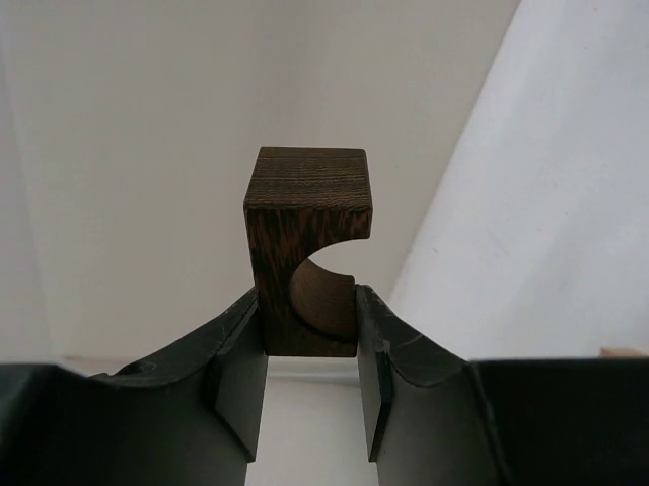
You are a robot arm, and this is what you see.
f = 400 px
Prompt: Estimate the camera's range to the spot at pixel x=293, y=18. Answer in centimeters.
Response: 44.1 centimeters

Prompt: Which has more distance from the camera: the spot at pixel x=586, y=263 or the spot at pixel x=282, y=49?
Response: the spot at pixel x=282, y=49

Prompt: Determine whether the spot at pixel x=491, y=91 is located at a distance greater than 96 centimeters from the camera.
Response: no

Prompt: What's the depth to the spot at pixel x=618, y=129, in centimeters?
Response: 32.6 centimeters

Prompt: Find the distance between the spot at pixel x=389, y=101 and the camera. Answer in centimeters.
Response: 51.2 centimeters

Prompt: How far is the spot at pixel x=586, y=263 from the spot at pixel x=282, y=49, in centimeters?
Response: 38.6 centimeters

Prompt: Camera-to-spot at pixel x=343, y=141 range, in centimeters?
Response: 53.1 centimeters

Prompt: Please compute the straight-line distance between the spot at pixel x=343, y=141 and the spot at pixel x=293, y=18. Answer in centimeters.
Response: 15.7 centimeters

